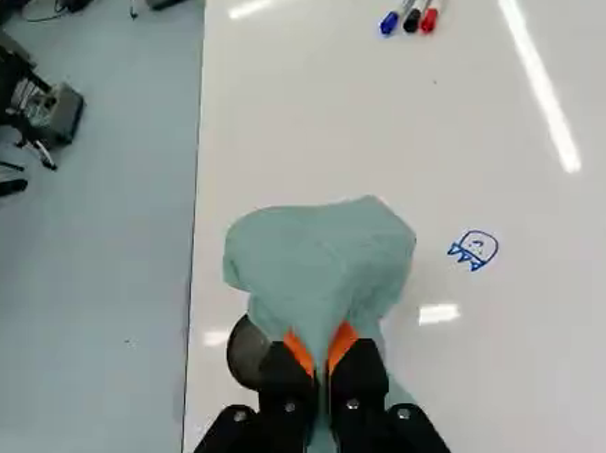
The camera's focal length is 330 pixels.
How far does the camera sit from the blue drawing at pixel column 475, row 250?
About 13.0 inches from the camera.
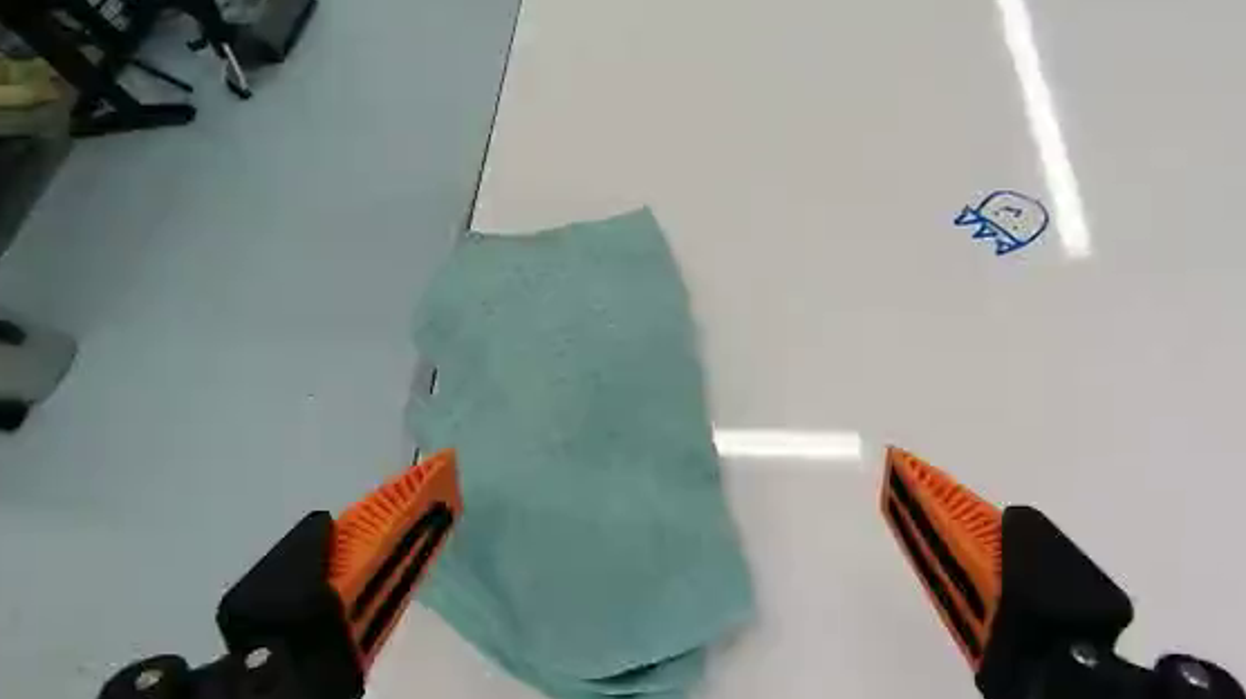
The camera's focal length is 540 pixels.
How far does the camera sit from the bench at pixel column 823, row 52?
About 14.7 inches from the camera.
